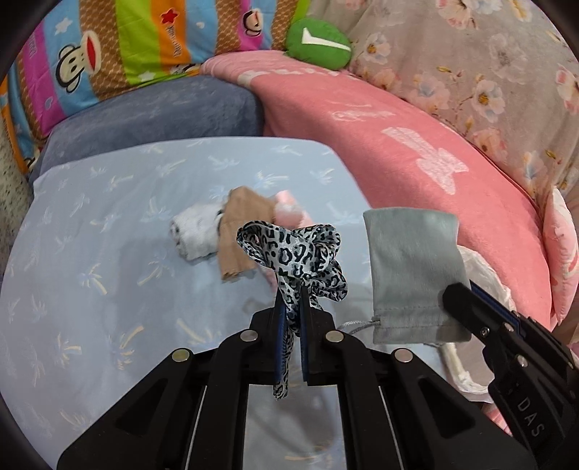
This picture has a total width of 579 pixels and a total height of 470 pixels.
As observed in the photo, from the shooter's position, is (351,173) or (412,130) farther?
(412,130)

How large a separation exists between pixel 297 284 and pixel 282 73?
776mm

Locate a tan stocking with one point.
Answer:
(241,224)

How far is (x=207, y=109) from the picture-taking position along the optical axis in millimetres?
522

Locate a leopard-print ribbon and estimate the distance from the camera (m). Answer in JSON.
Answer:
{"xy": [293, 257], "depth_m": 0.122}

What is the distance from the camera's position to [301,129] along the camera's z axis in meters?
0.515

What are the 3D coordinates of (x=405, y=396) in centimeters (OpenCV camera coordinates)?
(3.3, 4.8, 4.7)

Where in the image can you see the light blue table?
(91, 260)

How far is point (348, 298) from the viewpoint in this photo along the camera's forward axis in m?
0.231

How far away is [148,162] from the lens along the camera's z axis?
30.2cm

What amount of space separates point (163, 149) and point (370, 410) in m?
0.435

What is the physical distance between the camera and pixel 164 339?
166mm

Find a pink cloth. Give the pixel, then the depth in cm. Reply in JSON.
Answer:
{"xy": [288, 206], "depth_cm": 23.8}

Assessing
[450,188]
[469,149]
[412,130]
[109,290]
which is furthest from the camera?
[469,149]

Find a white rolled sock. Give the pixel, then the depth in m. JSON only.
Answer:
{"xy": [197, 235], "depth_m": 0.201}

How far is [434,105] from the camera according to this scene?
28.24 inches

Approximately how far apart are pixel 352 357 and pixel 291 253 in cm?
6.8

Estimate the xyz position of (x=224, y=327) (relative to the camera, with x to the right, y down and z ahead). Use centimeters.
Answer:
(-6.5, 8.5, 18.8)

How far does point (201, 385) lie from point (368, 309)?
20.4cm

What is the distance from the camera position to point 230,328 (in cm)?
18.9

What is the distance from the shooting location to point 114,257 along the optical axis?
19.7 centimetres

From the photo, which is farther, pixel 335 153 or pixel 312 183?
pixel 335 153
